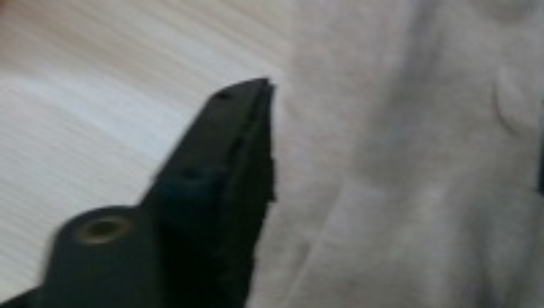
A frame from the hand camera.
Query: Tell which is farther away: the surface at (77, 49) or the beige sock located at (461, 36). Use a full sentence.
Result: In this photo, of the surface at (77, 49) and the beige sock located at (461, 36), the more distant one is the surface at (77, 49).
